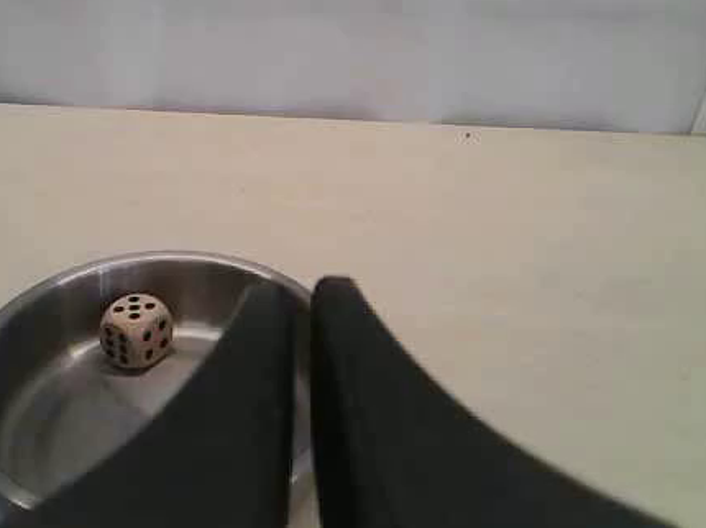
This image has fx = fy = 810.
Tell me the width of the die in the real world. 41mm.
What's the distance from my viewpoint to the die? 416mm.
Looking at this photo, what's the depth of the bowl? 395mm.
